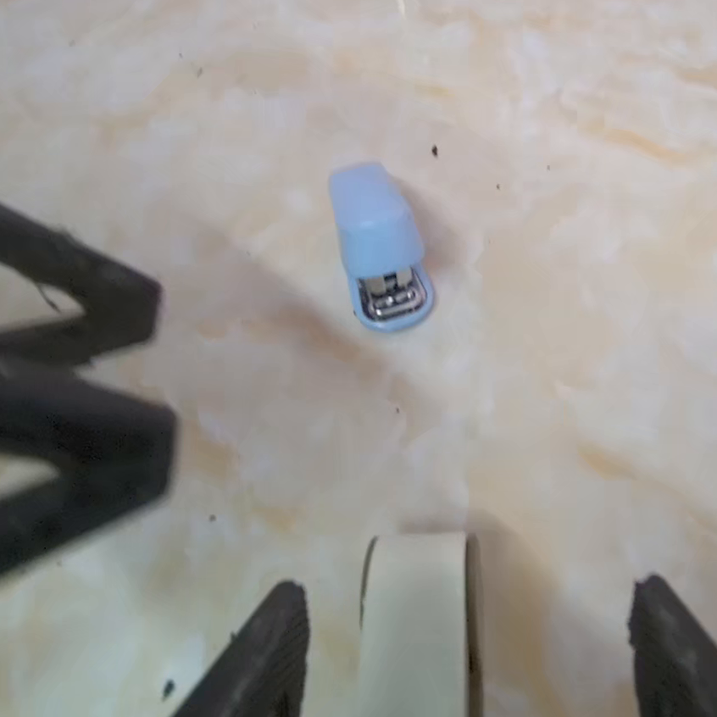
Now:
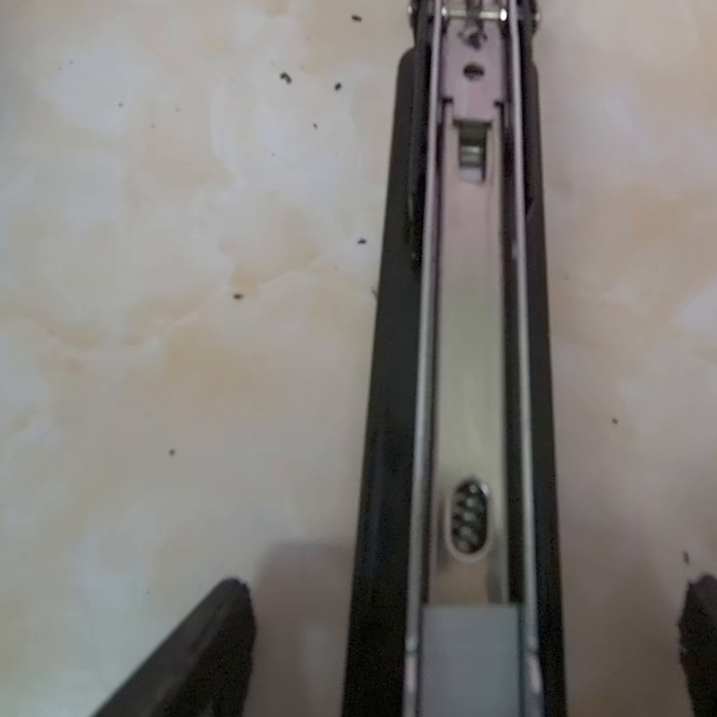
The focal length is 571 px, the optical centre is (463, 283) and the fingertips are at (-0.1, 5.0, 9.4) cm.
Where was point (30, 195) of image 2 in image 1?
[667, 405]
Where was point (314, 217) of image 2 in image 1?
out of view
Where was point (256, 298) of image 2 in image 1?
out of view
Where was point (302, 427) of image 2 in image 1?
out of view
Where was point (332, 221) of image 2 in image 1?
out of view
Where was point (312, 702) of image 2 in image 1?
out of view
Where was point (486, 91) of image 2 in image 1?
out of view
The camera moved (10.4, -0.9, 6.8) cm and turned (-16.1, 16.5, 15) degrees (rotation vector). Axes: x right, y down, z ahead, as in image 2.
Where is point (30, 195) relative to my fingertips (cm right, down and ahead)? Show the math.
Same point in image 1: (667, 405)
Lens distortion: small
Without the rotation = (667, 405) rotated by (16.1, -16.5, -15) degrees = (497, 209)
Disparity in x = 497 - 30 = 467 px
Pixels from centre = 497 - 463 = 34 px
Depth = (focal length * move right - pixels from centre * move ahead) / disparity = (571 * 10.4 - 34 * 6.8) / 467 = (5938.4 - 231.2) / 467 = 5707.2 / 467 = 12.2 cm
Right of the camera = (x - centre x) * depth / focal length = (30 - 463) * 12.2 / 571 = -9.3 cm
Down from the camera = (y - centre y) * depth / focal length = (195 - 283) * 12.2 / 571 = -1.9 cm
Offset = (right, down, depth) - fingertips = (-9.3, -1.9, 12.2) - (-0.1, 5.0, 9.4) = (-9.2, -6.9, 2.8) cm
Between the fingers? no
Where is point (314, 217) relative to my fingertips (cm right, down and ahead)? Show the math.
Same point in image 1: out of view, so can't triangulate
Depth ≈ 12.3 cm
Right of the camera = (x - centre x) * depth / focal length = (314 - 463) * 12.3 / 571 = -3.2 cm
Down from the camera = (y - centre y) * depth / focal length = (217 - 283) * 12.3 / 571 = -1.4 cm
Offset = (right, down, depth) - fingertips = (-3.2, -1.4, 12.3) - (-0.1, 5.0, 9.4) = (-3.1, -6.4, 2.9) cm
Between the fingers? no
